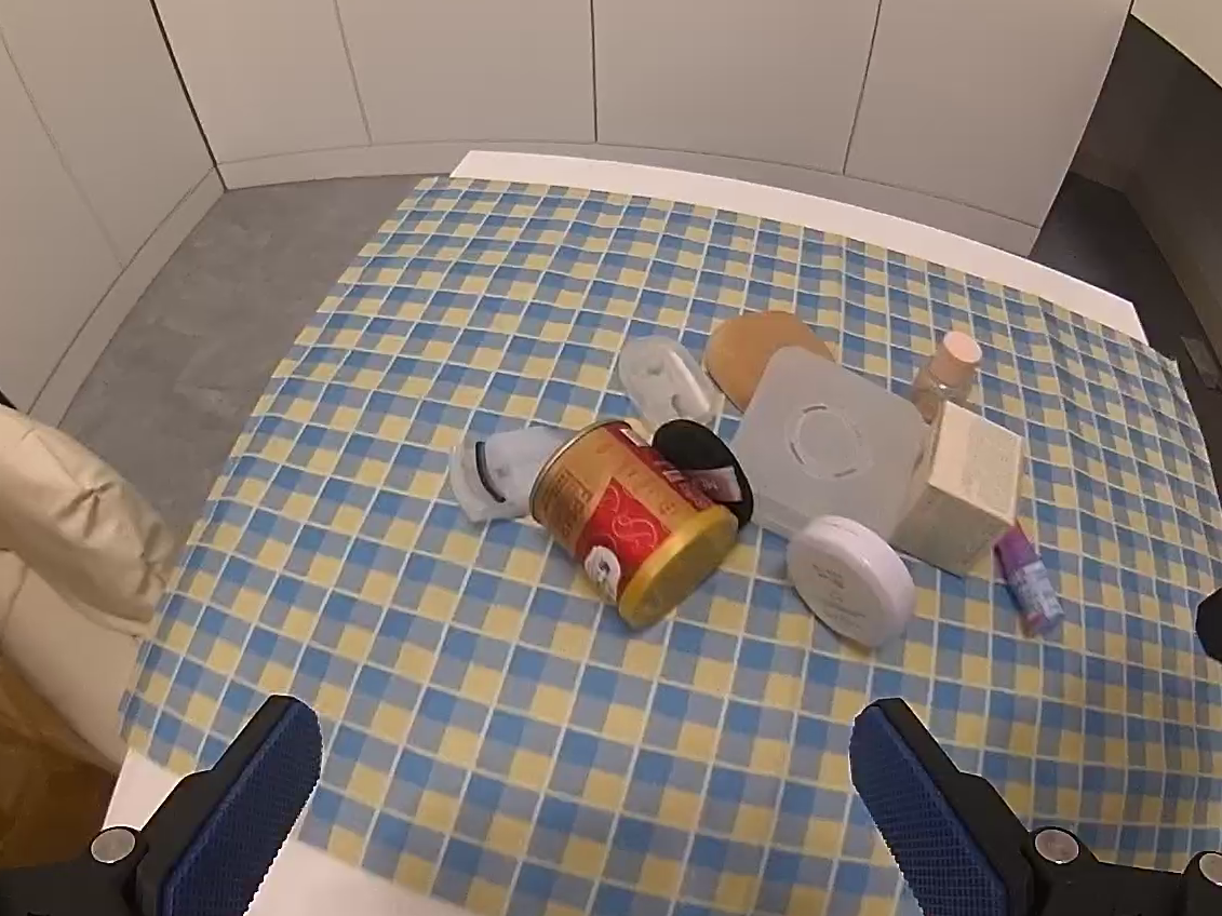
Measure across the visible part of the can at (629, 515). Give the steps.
Real size ≈ 5.0 cm
Edge pixels: (579, 564), (678, 469)
Size in pixels = √((678 − 579)² + (564 − 469)²) = 137 px
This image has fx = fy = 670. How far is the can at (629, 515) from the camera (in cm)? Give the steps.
Distance = focal length × real size ÷ size in pixels = 670 × 5.0 ÷ 137 = 24.5 cm
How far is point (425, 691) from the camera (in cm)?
25.5
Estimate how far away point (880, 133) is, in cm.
94.9
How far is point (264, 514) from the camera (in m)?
0.298
